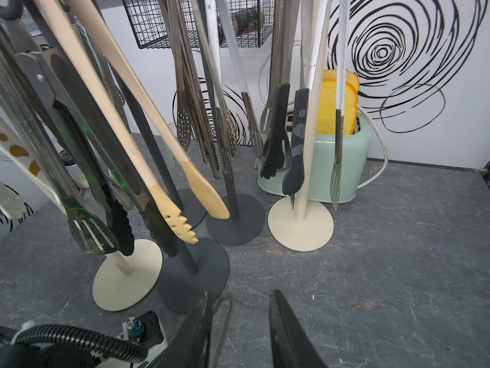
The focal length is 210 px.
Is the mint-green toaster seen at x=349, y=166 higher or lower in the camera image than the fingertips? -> higher
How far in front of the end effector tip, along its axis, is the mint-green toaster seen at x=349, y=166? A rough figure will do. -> 31 cm
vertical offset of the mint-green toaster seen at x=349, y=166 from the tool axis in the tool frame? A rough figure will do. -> down by 6 cm
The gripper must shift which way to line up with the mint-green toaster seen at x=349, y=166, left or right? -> right
